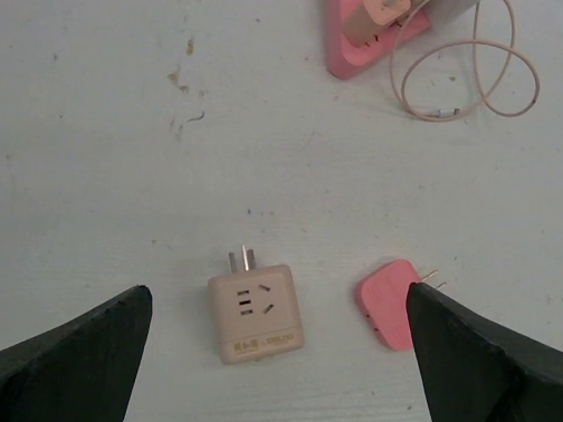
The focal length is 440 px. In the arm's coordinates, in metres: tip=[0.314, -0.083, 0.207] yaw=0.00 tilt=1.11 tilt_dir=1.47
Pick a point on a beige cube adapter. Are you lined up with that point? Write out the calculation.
Beige cube adapter: at (256, 309)
Spot straight below the gripper: (243, 309)
Error right in the picture ≈ 0.008 m
Error up in the picture ≈ 0.000 m
Picture right, in the arm's axes = (cos(yaw), sin(yaw)) = (cos(0.00), sin(0.00)) = (1.000, 0.000)
Picture up, in the arm's axes = (-sin(yaw), cos(yaw)) = (0.000, 1.000)
Move = error right × picture right + error up × picture up = 0.008 × (1.000, 0.000) + 0.000 × (0.000, 1.000) = (0.008, 0.000) m
New position = tip + move = (0.314, -0.083) + (0.008, 0.000) = (0.322, -0.083) m
Length of the move = √(0.008² + 0.000²) = 0.008 m
Lined up (within 0.02 m)? 0.008 < 0.02, so yes
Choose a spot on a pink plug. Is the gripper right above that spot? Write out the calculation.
Pink plug: at (380, 293)
Spot straight below the gripper: (243, 309)
Error right in the picture ≈ 0.111 m
Error up in the picture ≈ 0.016 m
Picture right, in the arm's axes = (cos(yaw), sin(yaw)) = (cos(0.00), sin(0.00)) = (1.000, 0.000)
Picture up, in the arm's axes = (-sin(yaw), cos(yaw)) = (0.000, 1.000)
Move = error right × picture right + error up × picture up = 0.111 × (1.000, 0.000) + 0.016 × (0.000, 1.000) = (0.111, 0.016) m
New position = tip + move = (0.314, -0.083) + (0.111, 0.016) = (0.425, -0.067) m
Length of the move = √(0.111² + 0.016²) = 0.112 m
Lined up (within 0.02 m)? 0.112 ≥ 0.02, so no
